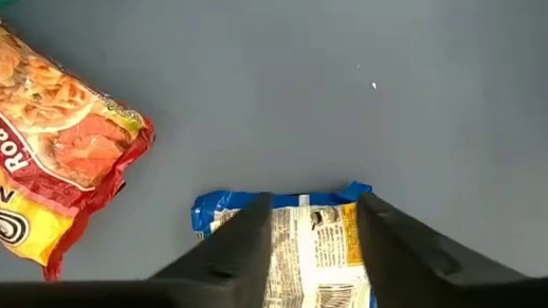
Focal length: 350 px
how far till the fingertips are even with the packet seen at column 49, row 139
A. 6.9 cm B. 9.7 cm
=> A
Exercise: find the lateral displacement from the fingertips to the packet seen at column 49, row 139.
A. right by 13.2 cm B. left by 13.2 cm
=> B
